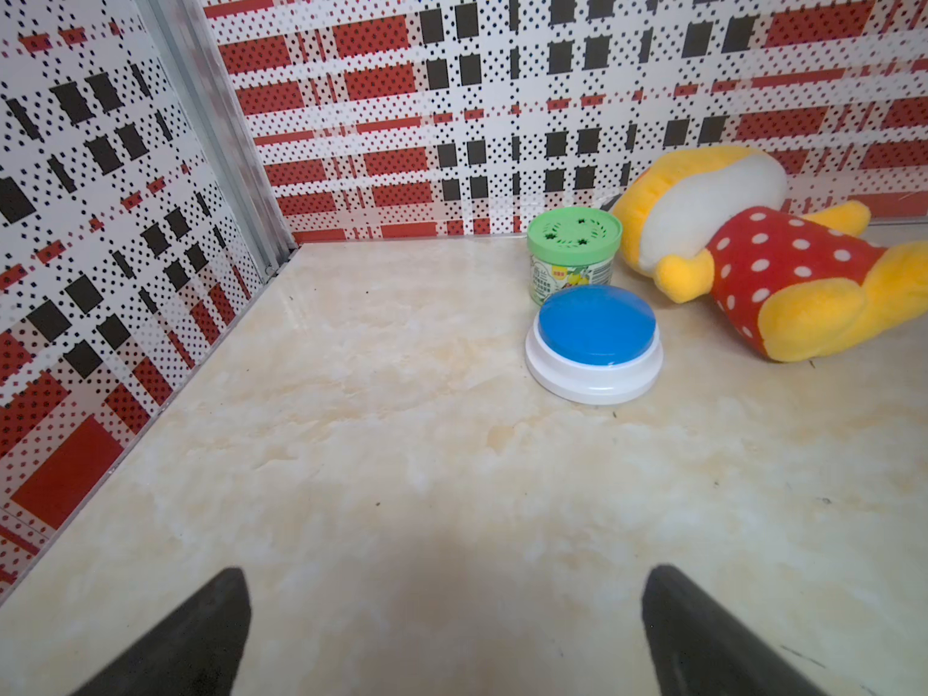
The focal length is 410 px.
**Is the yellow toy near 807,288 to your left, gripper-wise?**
No.

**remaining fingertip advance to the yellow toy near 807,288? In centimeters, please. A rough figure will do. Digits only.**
15

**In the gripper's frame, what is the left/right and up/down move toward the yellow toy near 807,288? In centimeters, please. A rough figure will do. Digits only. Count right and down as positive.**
[19, -2]

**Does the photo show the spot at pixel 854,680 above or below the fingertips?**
Below.

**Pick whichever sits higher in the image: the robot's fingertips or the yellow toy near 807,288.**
The yellow toy near 807,288.

